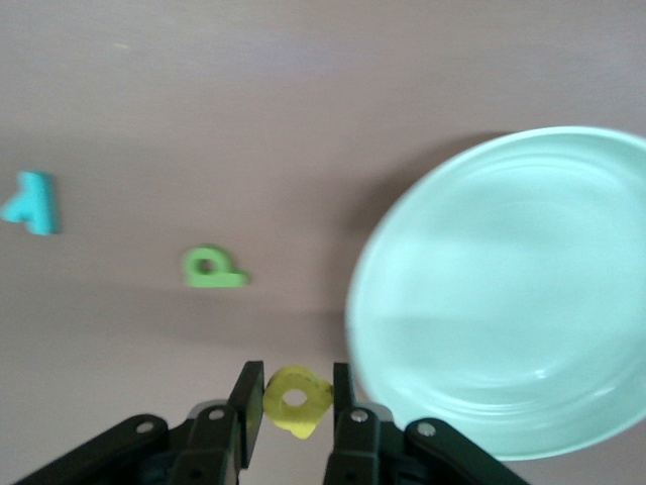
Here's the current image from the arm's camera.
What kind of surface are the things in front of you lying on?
A plain, pale greyish surface.
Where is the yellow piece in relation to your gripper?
The yellow piece is between the two black fingers of my gripper.
What's the range from the camera to pixel 74,321? [centimetres] Reply in plain English.
The depth of pixel 74,321 is 24.0 cm.
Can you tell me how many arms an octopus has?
An octopus has eight arms.
Please compute the straight-line distance between pixel 414,440 and the green plate at 505,292. [centimetres] Reply in plain English.
Pixel 414,440 and the green plate at 505,292 are 15.0 cm apart.
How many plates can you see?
Just one.
What's the difference between how far the green plate at 505,292 is and how far pixel 414,440 is from the camera? [centimetres] Reply in plain English.
In this image, the green plate at 505,292 is behind pixel 414,440 by roughly 12.3 cm.
